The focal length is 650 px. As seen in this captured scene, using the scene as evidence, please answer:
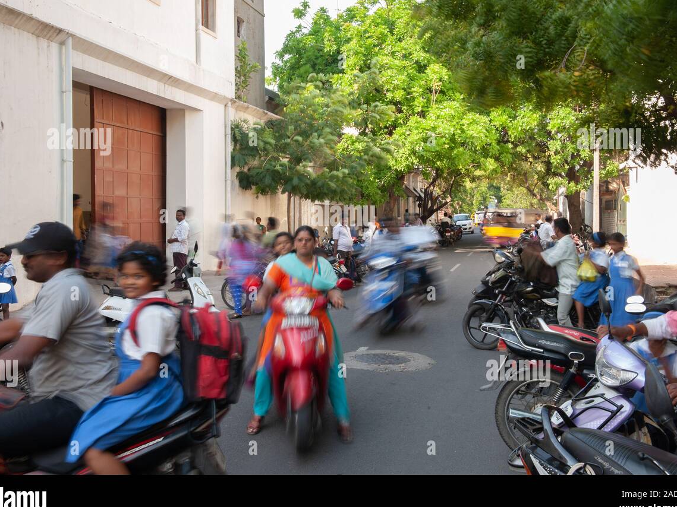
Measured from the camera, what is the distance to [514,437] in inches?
187

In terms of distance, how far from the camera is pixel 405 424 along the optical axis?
561cm

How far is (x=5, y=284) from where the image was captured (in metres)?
6.22

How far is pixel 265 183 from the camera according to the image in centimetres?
2025

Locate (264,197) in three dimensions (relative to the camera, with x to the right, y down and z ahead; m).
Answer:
(-2.68, -2.02, 23.71)

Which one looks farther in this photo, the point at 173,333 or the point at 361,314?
the point at 361,314

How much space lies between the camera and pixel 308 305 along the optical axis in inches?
191

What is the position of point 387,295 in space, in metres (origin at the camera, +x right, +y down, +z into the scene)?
(0.72, 0.61, 9.57)

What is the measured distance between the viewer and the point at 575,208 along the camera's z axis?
3163cm

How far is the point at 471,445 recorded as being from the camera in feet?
16.6

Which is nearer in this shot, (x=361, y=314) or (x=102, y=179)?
(x=361, y=314)

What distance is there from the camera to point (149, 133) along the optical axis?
1801 cm

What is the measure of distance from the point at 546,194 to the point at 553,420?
46.3 m

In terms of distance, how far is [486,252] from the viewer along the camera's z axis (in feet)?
103

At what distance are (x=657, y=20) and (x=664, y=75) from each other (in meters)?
1.03

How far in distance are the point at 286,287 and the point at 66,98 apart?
9.61 metres

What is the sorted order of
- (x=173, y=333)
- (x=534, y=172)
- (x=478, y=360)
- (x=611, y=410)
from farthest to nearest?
(x=534, y=172), (x=478, y=360), (x=611, y=410), (x=173, y=333)

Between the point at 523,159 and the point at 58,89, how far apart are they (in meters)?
27.9

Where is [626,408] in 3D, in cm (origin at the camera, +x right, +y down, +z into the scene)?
(167, 90, 378)

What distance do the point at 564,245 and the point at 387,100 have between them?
20.1 m

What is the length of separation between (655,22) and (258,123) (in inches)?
685

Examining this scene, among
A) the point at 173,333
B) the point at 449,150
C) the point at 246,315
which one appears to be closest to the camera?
the point at 173,333
